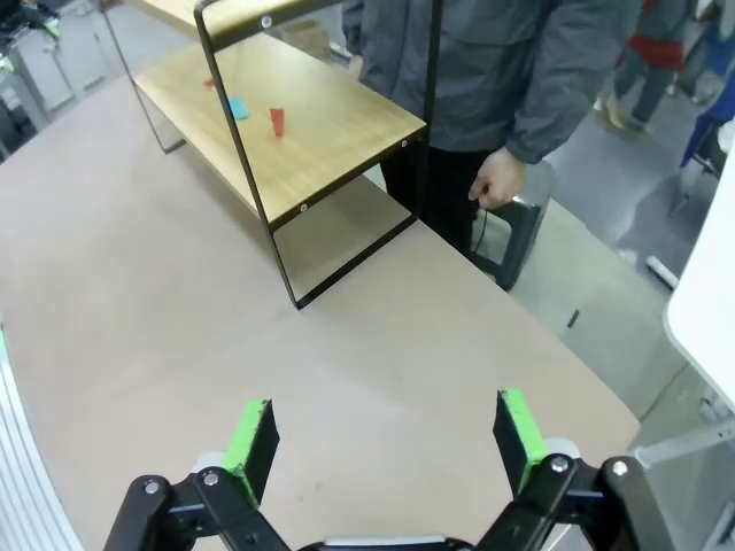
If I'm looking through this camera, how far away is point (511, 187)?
66.3 centimeters
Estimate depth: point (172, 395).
43.3 centimeters
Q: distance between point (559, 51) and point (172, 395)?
66.2 centimeters
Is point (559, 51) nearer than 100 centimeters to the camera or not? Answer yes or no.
yes
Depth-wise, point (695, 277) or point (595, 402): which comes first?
point (595, 402)
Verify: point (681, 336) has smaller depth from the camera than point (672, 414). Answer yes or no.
yes
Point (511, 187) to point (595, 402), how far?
38.9 centimeters
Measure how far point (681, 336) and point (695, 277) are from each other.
12.3 centimeters
